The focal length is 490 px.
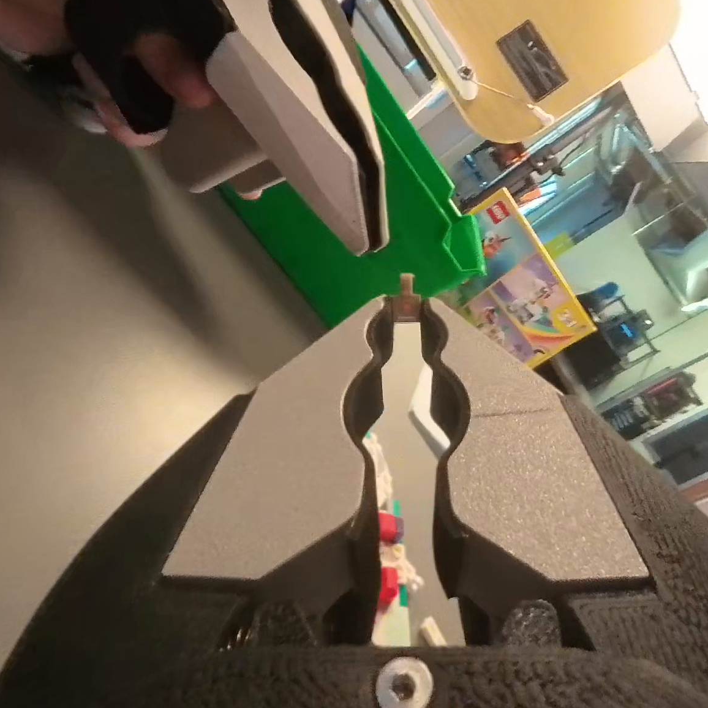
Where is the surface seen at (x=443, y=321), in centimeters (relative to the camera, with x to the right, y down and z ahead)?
(2.2, -0.8, 11.7)

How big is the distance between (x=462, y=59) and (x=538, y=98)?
8.4 cm

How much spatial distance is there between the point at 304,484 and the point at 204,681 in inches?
1.19

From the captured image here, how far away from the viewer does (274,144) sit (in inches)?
5.52

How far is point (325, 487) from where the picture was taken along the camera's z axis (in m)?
0.079

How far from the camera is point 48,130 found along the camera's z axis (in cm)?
21.3

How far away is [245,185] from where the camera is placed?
0.194 meters

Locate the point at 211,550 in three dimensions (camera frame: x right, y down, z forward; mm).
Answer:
(-19, 27, 71)

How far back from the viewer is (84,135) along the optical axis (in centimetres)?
23.0

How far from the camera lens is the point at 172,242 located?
0.781 ft

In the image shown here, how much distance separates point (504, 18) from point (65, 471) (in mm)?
521

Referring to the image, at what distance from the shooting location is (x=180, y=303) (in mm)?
219

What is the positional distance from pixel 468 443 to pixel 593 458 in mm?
21

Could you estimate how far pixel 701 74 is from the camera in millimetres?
595

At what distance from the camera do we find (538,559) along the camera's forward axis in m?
0.064

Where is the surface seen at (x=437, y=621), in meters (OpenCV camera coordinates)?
(0.043, 0.131, 0.241)
